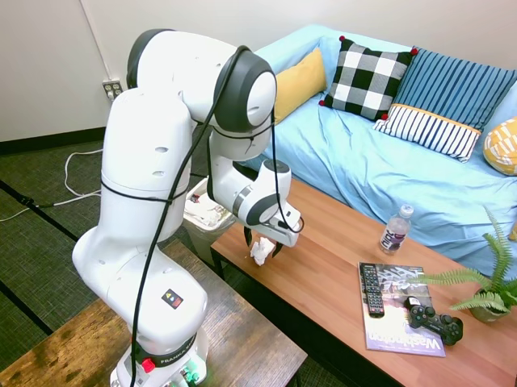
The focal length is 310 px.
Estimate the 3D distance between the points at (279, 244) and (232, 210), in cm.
24.0
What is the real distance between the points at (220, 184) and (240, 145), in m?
0.220
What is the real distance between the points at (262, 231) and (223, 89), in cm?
61.1
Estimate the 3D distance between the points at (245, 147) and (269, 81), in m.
0.194
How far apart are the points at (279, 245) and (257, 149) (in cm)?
44.3
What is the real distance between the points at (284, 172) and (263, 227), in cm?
22.0
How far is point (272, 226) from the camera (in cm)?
91.1
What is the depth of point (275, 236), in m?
0.923
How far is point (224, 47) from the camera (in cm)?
40.1
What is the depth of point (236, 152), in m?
0.593
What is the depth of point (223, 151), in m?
0.631
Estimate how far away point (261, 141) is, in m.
0.571
